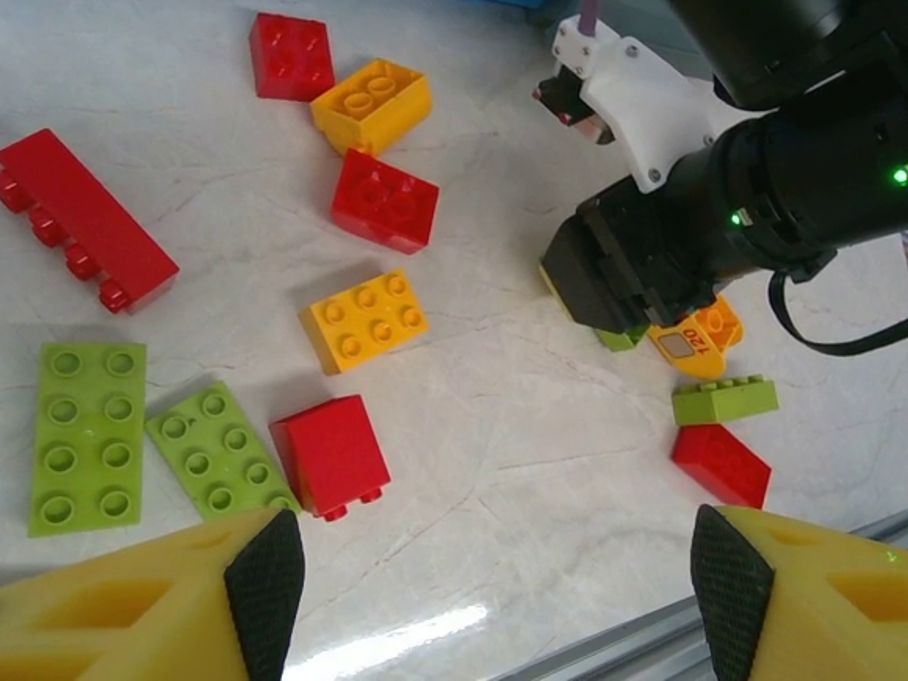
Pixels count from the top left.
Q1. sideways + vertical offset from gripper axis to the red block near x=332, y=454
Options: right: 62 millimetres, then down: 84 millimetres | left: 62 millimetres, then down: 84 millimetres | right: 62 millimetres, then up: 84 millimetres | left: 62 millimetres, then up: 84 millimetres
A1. left: 62 millimetres, then down: 84 millimetres

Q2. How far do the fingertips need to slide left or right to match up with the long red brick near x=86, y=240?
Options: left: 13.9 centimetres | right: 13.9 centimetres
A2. left: 13.9 centimetres

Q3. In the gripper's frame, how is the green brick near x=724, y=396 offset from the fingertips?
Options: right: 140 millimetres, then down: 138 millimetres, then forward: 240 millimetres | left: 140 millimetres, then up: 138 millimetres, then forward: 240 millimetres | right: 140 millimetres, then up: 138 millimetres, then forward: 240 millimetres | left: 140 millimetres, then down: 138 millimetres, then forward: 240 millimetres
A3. right: 140 millimetres, then down: 138 millimetres, then forward: 240 millimetres

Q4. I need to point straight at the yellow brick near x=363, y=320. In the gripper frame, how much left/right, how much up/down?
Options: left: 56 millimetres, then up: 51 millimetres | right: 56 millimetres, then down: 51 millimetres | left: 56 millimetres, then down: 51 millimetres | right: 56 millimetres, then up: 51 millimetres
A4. left: 56 millimetres, then down: 51 millimetres

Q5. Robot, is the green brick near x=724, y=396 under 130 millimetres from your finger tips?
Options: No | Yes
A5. No

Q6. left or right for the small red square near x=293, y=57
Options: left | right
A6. left

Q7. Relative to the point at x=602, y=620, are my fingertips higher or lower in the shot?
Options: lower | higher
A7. higher

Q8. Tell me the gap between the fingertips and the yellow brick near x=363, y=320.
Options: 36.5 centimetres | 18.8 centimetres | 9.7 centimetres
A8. 18.8 centimetres

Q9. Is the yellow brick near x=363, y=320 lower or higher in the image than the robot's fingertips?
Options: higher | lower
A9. higher

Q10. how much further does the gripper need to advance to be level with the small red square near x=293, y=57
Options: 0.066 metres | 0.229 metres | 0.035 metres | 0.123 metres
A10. 0.229 metres

